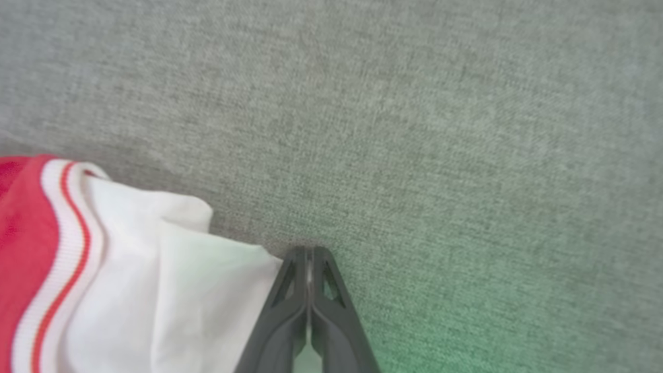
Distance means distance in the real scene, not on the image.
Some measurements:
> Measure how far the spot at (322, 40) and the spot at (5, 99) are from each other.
roughly 9.2 centimeters
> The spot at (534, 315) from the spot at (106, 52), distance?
Around 13.5 centimeters, point to point.
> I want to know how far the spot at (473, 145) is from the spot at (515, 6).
They're about 4.1 centimeters apart.
